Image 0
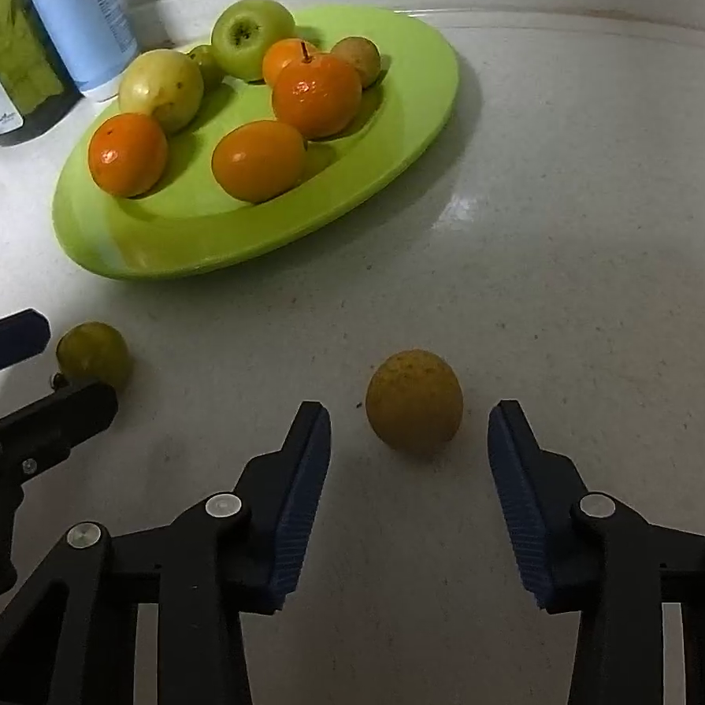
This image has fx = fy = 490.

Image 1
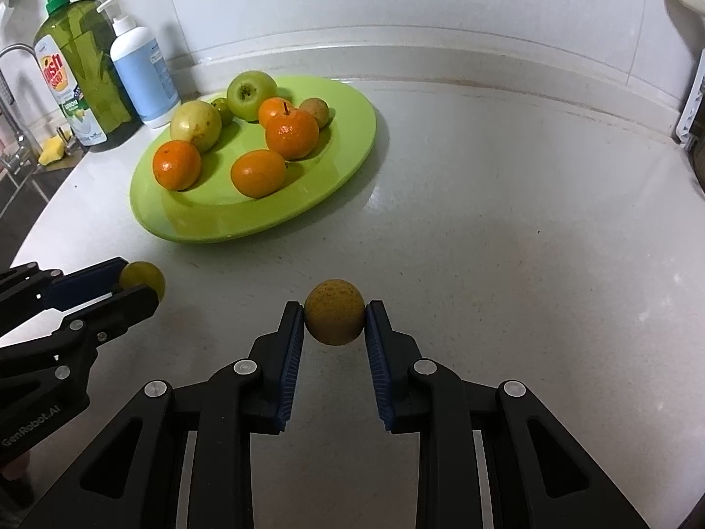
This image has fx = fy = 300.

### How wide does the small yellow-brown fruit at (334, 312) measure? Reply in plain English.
Close to 2.4 centimeters.

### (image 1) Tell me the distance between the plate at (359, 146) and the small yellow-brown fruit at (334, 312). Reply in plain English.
Around 13.2 centimeters.

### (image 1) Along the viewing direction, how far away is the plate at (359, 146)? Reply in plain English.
About 20.7 centimeters from the camera.

